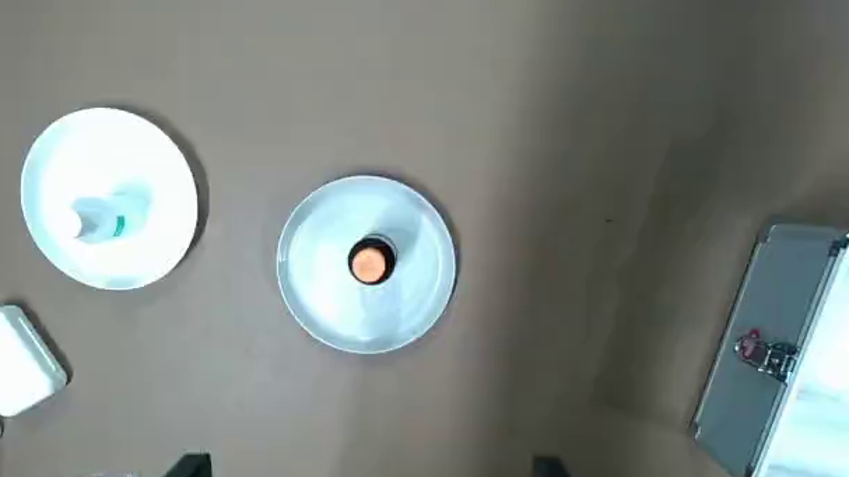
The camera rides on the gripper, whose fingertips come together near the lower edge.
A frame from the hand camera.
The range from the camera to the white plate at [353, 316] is 23.0 inches.
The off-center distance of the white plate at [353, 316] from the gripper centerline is 2.1 inches to the left.
